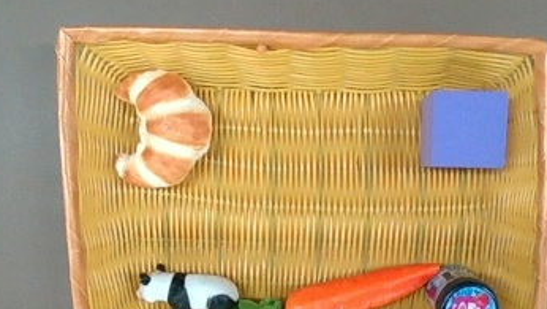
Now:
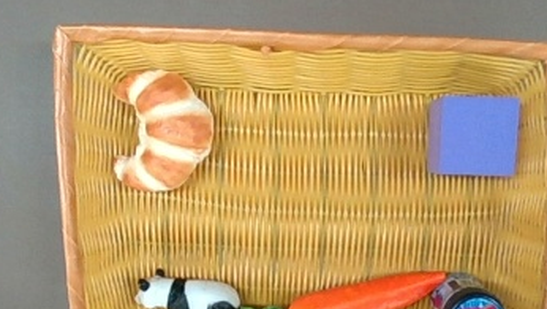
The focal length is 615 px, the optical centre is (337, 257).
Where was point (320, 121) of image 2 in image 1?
[315, 118]
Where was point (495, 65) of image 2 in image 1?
[484, 61]
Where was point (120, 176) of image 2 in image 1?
[122, 173]
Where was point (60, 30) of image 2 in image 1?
[63, 32]
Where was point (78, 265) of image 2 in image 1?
[80, 259]
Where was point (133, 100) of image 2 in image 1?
[134, 99]
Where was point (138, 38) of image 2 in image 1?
[138, 39]
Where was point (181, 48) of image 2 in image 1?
[179, 48]
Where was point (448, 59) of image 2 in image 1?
[438, 55]
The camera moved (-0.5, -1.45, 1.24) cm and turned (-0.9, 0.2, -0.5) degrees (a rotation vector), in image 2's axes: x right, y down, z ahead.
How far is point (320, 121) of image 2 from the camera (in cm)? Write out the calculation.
In image 1: (315, 118)
Lens distortion: small
With the camera's turn undone = (315, 118) rotated by (0.9, -0.2, 0.5) degrees = (314, 108)
Parallax in y = 108 - 121 = -13 px
Pixels from centre = 108 - 257 = -149 px
Depth = (focal length × move down - pixels from centre × move ahead) / parallax = (615 × (-1.45) - (-149) × 1.24) / (-13) = (-891.75 - (-184.76)) / (-13) = -706.99 / (-13) = 54.4 cm
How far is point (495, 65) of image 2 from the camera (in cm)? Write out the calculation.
In image 1: (484, 61)
Lens distortion: small
With the camera's turn undone = (484, 61) rotated by (0.9, -0.2, 0.5) degrees = (484, 52)
Parallax in y = 52 - 65 = -13 px
Pixels from centre = 52 - 257 = -205 px
Depth = (focal length × move down - pixels from centre × move ahead) / parallax = (615 × (-1.45) - (-205) × 1.24) / (-13) = (-891.75 - (-254.2)) / (-13) = -637.55 / (-13) = 49.0 cm
